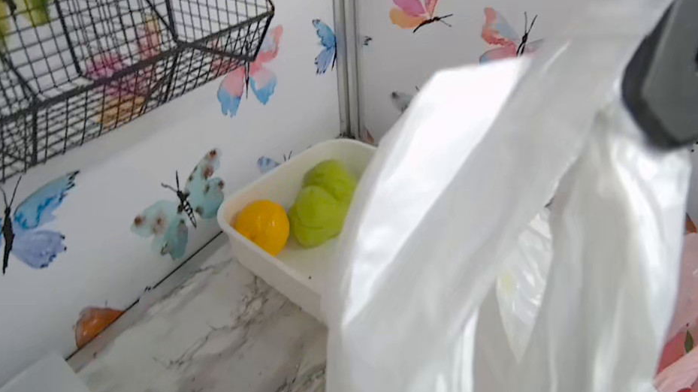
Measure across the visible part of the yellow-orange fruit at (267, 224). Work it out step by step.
Real size ~ 6.5 cm
Opposite edges: (243, 208), (288, 239)
Size in the image = sqrt((288 - 243)**2 + (239 - 208)**2) = 55 px
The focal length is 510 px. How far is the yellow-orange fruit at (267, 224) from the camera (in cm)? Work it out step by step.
Distance from the camera = focal length * real size / size in the image = 510 * 6.5 / 55 = 60.3 cm
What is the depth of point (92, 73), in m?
0.506
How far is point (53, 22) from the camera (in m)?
0.461
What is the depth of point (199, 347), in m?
0.543
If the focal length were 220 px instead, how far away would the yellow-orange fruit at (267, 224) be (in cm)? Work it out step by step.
Distance from the camera = focal length * real size / size in the image = 220 * 6.5 / 55 = 26.0 cm
